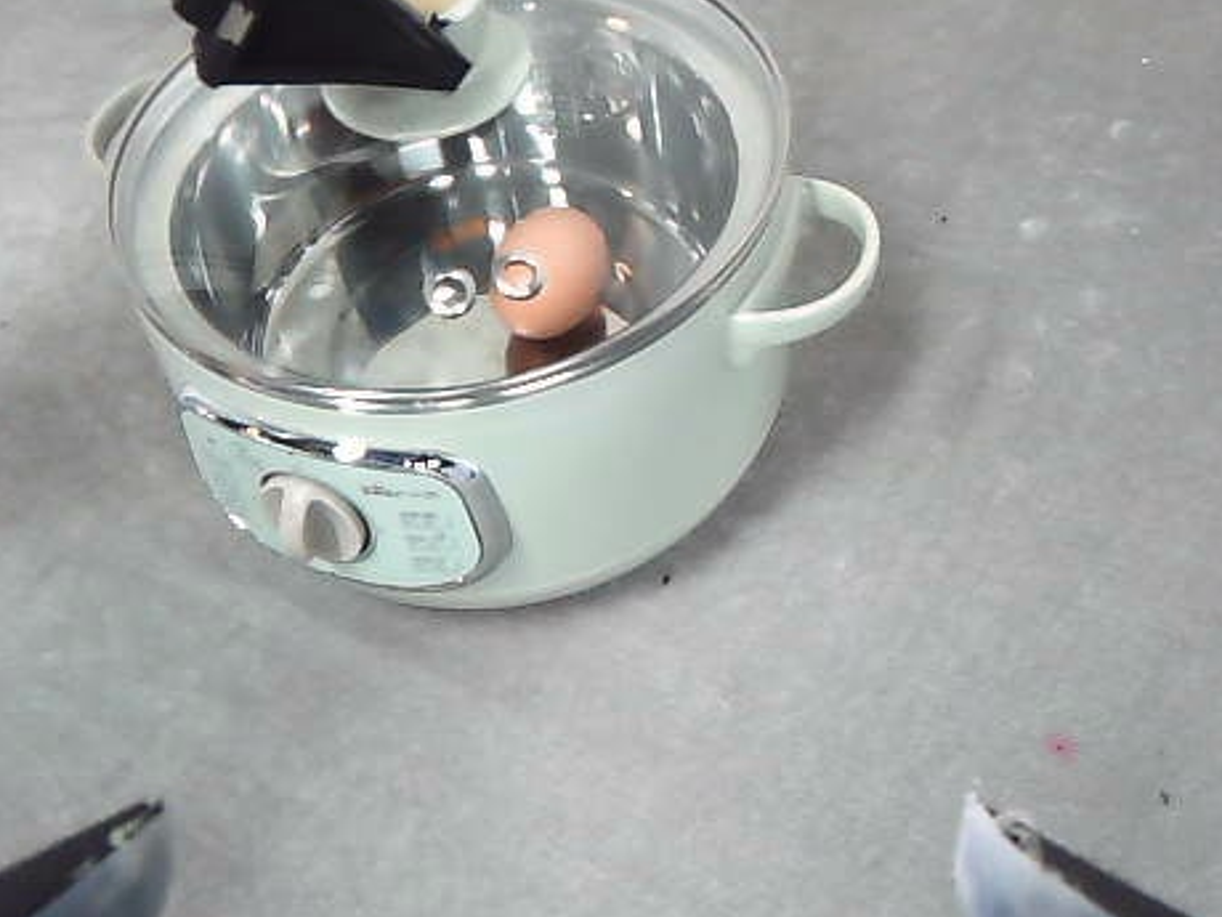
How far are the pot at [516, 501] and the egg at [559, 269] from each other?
9.4 cm
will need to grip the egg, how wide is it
4.8 cm
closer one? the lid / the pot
the pot
